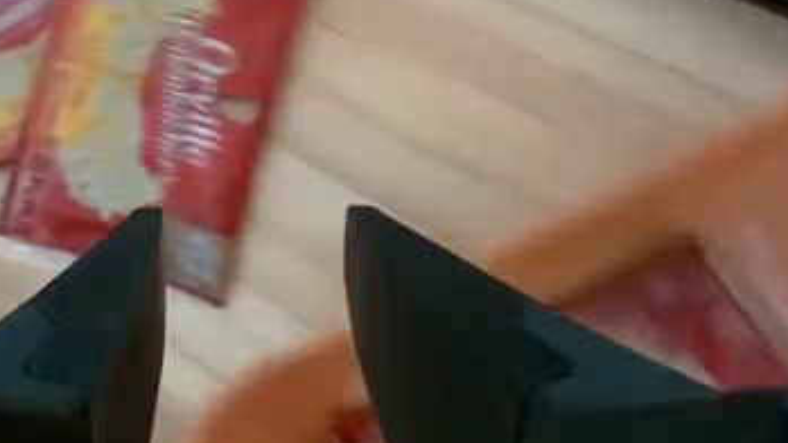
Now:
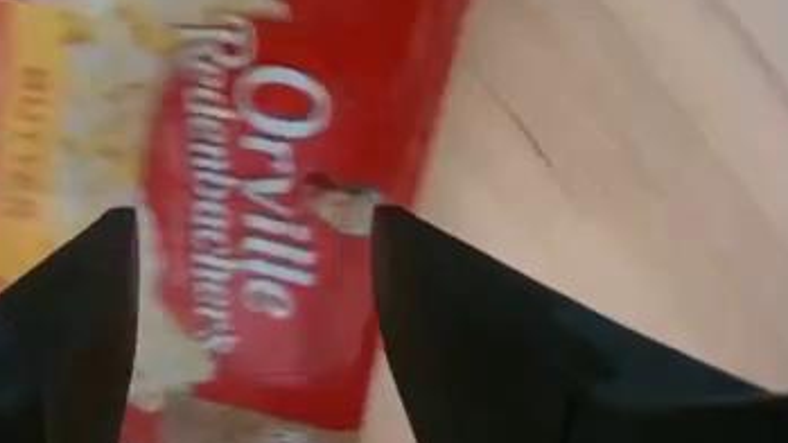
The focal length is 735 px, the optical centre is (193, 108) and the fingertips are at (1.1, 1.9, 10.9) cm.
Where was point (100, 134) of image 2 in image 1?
[124, 66]
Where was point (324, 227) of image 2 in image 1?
[226, 119]
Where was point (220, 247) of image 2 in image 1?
[173, 128]
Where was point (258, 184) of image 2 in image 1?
[196, 96]
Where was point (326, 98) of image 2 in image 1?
[234, 56]
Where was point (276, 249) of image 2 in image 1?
[202, 131]
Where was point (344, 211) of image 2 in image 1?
[236, 109]
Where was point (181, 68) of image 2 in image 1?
[166, 36]
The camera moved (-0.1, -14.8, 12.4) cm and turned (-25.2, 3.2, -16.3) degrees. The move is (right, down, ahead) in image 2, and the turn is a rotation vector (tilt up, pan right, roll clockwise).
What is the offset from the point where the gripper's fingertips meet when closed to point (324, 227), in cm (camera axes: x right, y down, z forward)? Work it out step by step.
Same point in image 1: (226, 119)
Lens distortion: small
Without the rotation = (226, 119) rotated by (25.2, -3.2, 16.3) degrees = (230, -216)
Shift in y = -216 - 227 = -443 px
Pixels from centre = -216 - 108 = -324 px
Depth = (focal length * move down - pixels from centre * move ahead) / shift = (735 * (-14.8) - (-324) * 12.4) / (-443) = (-10878 - (-4017.6)) / (-443) = -6860.4 / (-443) = 15.5 cm
Right of the camera = (x - centre x) * depth / focal length = (324 - 193) * 15.5 / 735 = 2.8 cm
Down from the camera = (y - centre y) * depth / focal length = (227 - 108) * 15.5 / 735 = 2.5 cm
From the fingertips = (right, down, depth) - fingertips = (2.8, 2.5, 15.5) - (1.1, 1.9, 10.9) = (1.7, 0.6, 4.6) cm
Between the fingers? no
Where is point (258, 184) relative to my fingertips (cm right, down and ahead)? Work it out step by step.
Same point in image 1: (196, 96)
Lens distortion: small
Without the rotation = (196, 96) rotated by (25.2, -3.2, 16.3) degrees = (206, -253)
Shift in y = -253 - 184 = -437 px
Pixels from centre = -253 - 108 = -361 px
Depth = (focal length * move down - pixels from centre * move ahead) / shift = (735 * (-14.8) - (-361) * 12.4) / (-437) = (-10878 - (-4476.4)) / (-437) = -6401.6 / (-437) = 14.6 cm
Right of the camera = (x - centre x) * depth / focal length = (258 - 193) * 14.6 / 735 = 1.3 cm
Down from the camera = (y - centre y) * depth / focal length = (184 - 108) * 14.6 / 735 = 1.5 cm
From the fingertips = (right, down, depth) - fingertips = (1.3, 1.5, 14.6) - (1.1, 1.9, 10.9) = (0.2, -0.4, 3.7) cm
Between the fingers? no
